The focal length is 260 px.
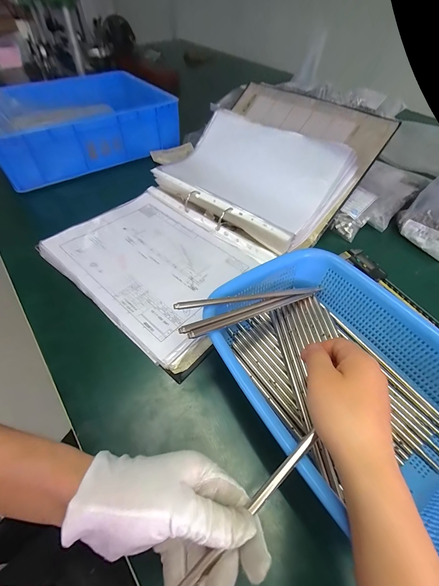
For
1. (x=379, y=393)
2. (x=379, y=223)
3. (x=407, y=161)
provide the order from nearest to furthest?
(x=379, y=393)
(x=379, y=223)
(x=407, y=161)

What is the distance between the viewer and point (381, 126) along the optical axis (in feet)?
1.548

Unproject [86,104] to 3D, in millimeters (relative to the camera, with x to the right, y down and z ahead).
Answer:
(-324, -461, 626)

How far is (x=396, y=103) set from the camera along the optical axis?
2.110 feet

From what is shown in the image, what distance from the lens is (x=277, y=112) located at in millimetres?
544

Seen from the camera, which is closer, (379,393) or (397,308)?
(379,393)

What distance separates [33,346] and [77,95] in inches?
46.05

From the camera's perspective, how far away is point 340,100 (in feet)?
1.784

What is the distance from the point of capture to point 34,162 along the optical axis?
0.510m

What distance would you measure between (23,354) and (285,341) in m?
1.427

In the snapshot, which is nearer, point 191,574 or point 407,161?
point 191,574

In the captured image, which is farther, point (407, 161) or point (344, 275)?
point (407, 161)

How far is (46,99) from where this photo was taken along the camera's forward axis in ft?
2.056

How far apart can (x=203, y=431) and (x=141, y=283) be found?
0.713 ft

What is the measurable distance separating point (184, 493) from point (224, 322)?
14.6 cm

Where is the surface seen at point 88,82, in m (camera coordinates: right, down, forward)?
(-0.307, -0.494, 0.602)

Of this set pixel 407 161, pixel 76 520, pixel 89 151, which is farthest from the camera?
pixel 407 161

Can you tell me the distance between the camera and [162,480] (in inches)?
6.62

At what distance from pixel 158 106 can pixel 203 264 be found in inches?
16.01

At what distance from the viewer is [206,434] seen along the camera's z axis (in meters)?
0.271

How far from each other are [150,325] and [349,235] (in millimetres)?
379

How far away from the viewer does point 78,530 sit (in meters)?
0.152

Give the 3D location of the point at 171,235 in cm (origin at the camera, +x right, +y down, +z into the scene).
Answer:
(-8.3, -10.0, 44.7)
